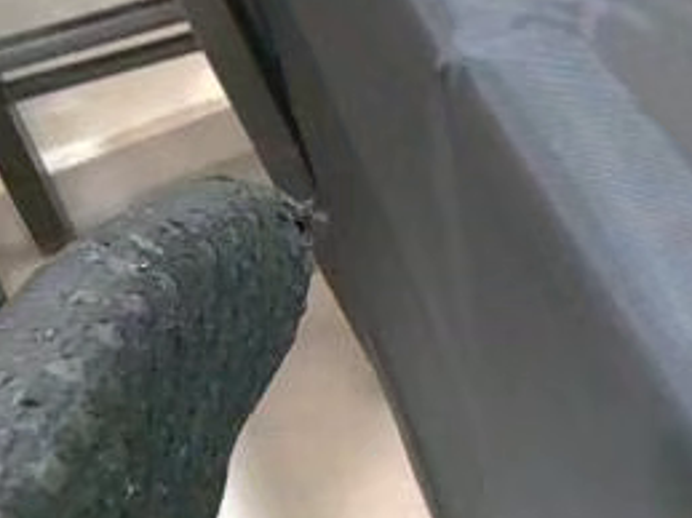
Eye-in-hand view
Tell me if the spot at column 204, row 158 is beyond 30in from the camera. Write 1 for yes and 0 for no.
1
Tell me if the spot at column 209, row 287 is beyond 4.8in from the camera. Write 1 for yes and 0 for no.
0
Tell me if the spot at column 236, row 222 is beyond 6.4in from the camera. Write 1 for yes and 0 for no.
0
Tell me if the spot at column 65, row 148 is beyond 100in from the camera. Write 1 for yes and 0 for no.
0
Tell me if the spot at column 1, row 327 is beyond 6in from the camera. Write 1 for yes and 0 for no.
0
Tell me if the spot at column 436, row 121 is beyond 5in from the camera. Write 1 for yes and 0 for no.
1
